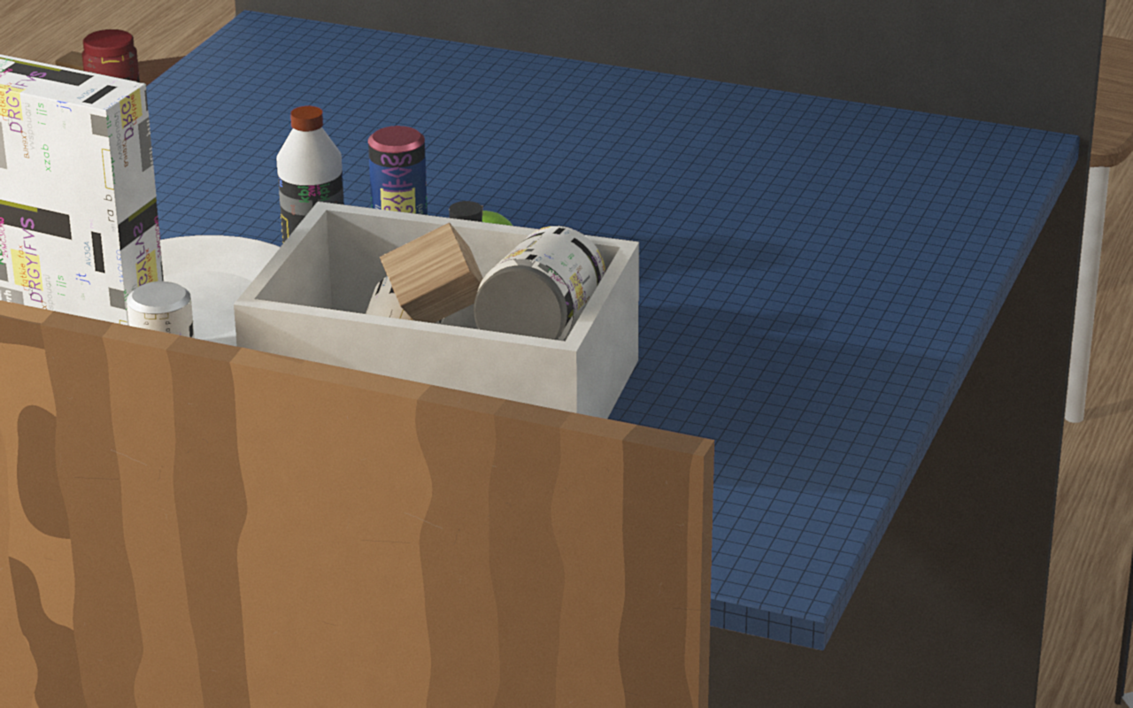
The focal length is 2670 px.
Distance of pixel (592, 411) from camera < 3 m? Reply YES or NO.
Answer: YES
Distance of the jar located at (540, 285) from camera < 1 m? Reply YES or NO.
Answer: NO
Distance of the block located at (434, 274) from camera < 1 m? Reply YES or NO.
Answer: NO
Distance of pixel (353, 288) from camera < 6 m? Reply YES or NO.
Answer: YES
Distance of pixel (1031, 701) from camera < 1.8 m? Reply YES or NO.
Answer: NO
Distance of pixel (350, 352) from camera < 0.9 m? Reply YES or NO.
Answer: NO
Is pixel (100, 38) or is pixel (124, 257) the farther one from the camera?
Answer: That's pixel (100, 38).
